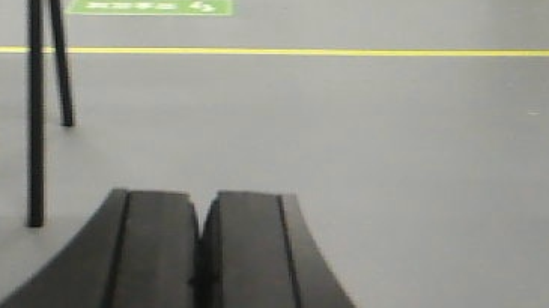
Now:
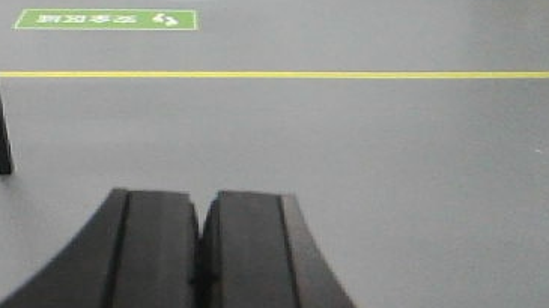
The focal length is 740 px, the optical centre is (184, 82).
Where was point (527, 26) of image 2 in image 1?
[538, 18]
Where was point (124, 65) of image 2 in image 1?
[161, 48]
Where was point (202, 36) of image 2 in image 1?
[236, 20]
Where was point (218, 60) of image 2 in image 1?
[247, 45]
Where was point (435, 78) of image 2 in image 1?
[447, 63]
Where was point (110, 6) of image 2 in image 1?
out of view
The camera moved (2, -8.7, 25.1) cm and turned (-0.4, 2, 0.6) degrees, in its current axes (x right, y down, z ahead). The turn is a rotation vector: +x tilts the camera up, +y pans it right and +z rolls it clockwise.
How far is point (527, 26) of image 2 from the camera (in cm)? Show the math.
Same point in image 1: (538, 18)
Lens distortion: small
Corrected for the turn = (538, 18) rotated by (0.4, -2, -0.6) degrees = (506, 10)
Parallax in x = 506 − 527 = -21 px
Pixels from centre = 506 − 184 = 322 px
Depth = (focal length × move right − pixels from centre × move ahead) / parallax = (740 × 2 − 322 × 25.1) / (-21) = (1480 − 8082.2) / (-21) = -6602.2 / (-21) = 314.4 cm
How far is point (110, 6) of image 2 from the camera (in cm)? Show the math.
Same point in image 1: out of view, so can't triangulate
Depth ≈ 324.2 cm
